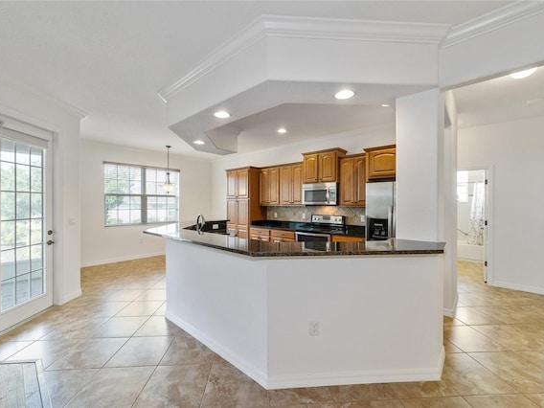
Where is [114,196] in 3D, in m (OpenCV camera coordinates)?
(-3.64, -0.17, 6.03)

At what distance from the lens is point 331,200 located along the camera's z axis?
475 cm

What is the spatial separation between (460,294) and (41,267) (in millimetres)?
5780

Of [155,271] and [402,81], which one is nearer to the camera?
[402,81]

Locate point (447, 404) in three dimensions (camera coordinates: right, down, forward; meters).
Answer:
(1.19, 1.35, 1.71)

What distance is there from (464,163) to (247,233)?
4.51 metres

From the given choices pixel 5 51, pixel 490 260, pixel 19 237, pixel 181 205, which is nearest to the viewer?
pixel 5 51

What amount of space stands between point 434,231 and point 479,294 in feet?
8.88

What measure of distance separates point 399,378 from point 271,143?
15.2 feet

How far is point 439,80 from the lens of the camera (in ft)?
6.52

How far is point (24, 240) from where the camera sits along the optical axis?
122 inches

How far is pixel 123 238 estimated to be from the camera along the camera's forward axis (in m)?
6.08

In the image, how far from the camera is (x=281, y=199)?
229 inches

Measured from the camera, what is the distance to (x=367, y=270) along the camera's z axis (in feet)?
6.35

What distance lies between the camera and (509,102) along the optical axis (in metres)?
3.26

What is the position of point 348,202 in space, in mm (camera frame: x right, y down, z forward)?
(1371, -26, 4595)

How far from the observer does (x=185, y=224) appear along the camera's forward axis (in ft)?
13.0

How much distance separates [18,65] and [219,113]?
1.98 metres

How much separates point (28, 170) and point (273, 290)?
334cm

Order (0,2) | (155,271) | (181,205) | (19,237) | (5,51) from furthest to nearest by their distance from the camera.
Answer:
(181,205) > (155,271) > (19,237) > (5,51) > (0,2)

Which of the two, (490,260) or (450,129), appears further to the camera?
(490,260)

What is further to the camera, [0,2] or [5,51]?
[5,51]

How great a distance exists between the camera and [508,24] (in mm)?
1752
